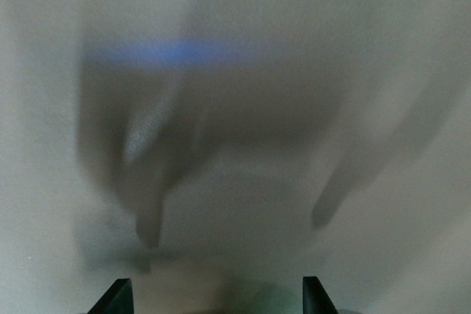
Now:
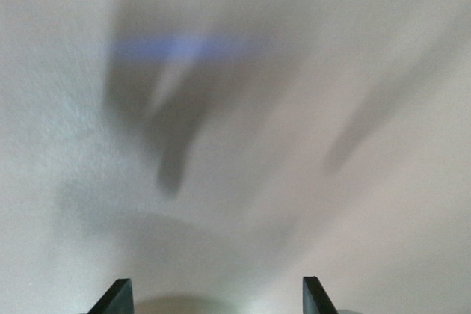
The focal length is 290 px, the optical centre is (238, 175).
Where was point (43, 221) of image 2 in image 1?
[20, 151]
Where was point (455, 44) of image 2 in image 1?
out of view
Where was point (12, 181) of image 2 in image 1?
out of view
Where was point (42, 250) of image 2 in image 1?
[31, 204]
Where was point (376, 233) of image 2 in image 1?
out of view
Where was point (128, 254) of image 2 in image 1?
[146, 205]
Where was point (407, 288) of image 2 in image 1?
out of view
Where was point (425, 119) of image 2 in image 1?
out of view
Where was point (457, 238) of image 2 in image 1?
out of view
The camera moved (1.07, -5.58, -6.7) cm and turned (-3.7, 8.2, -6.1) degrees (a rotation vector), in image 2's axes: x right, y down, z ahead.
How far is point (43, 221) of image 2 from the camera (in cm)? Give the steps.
In image 1: (20, 151)
Lens distortion: small
Without the rotation = (20, 151) rotated by (3.7, -8.2, 6.1) degrees = (-51, 99)
Parallax in y = 99 - 221 = -122 px
Pixels from centre = 99 - 175 = -76 px
Depth = (focal length * move down - pixels from centre * move ahead) / parallax = (290 * (-5.58) - (-76) * (-6.7)) / (-122) = (-1618.2 - 509.2) / (-122) = -2127.4 / (-122) = 17.4 cm
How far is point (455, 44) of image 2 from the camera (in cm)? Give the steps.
In image 1: out of view, so can't triangulate
Depth: about 13.5 cm
